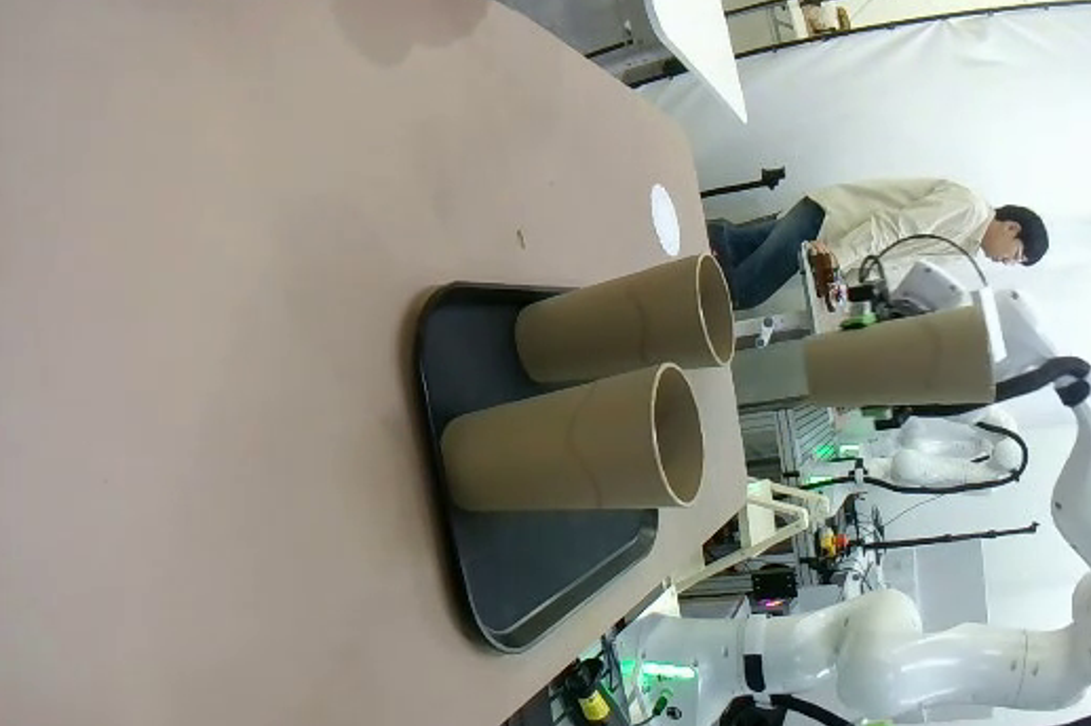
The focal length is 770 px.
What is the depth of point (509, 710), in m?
0.519
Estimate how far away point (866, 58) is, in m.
2.595
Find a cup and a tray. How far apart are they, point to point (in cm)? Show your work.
Cup: pixel (667, 311), depth ≈ 51.5 cm
Tray: pixel (530, 564), depth ≈ 57.6 cm
Gap across the image ≈ 20.7 cm
Depth gap = 57.6 − 51.5 = 6.1 cm
Distance = √(gap across the image² + depth gap²) = √(20.7² + 6.1²) = 21.6 cm
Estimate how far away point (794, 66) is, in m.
2.676
